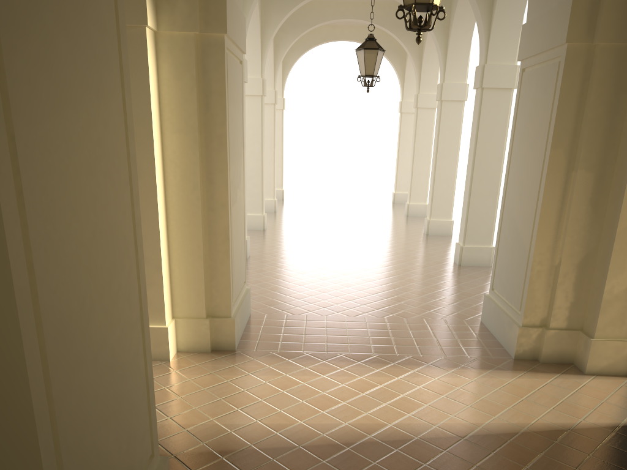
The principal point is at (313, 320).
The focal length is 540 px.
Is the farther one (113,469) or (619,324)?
(619,324)

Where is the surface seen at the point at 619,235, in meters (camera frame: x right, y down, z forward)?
(3.35, -0.93, 5.86)

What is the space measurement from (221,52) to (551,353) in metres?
5.17

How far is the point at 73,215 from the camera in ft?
7.62

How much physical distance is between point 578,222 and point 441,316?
8.65 feet

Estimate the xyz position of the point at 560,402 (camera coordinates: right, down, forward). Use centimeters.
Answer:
(260, 86, 565)

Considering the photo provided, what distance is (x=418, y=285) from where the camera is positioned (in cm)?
1000

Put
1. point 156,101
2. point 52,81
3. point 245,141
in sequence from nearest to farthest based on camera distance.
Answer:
point 52,81
point 156,101
point 245,141

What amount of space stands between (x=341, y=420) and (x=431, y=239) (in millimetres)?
10387

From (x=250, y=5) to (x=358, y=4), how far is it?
26.9 feet

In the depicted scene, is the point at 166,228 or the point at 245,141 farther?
the point at 245,141

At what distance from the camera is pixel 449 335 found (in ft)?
24.6

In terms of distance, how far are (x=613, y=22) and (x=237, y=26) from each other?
4030 millimetres

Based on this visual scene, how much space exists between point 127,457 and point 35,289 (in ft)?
4.54

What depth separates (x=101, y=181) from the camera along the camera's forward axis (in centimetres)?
260

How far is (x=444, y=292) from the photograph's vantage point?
9.60 metres

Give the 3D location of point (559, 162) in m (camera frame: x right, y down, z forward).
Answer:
(2.76, -1.77, 6.01)

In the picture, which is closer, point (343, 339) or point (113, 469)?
point (113, 469)

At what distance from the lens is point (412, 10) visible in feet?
13.8

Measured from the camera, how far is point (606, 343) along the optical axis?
622 cm

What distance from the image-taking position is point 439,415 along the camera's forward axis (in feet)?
17.4

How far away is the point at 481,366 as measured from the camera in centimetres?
649

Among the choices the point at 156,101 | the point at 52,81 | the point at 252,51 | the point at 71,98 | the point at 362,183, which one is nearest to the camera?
the point at 52,81
